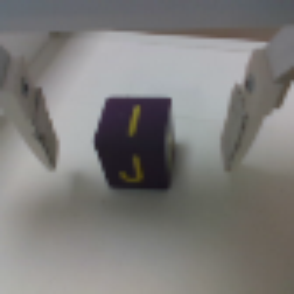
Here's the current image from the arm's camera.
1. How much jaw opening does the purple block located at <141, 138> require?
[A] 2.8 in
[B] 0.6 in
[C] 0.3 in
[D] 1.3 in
[D]
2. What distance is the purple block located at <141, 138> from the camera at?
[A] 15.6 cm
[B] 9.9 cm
[A]
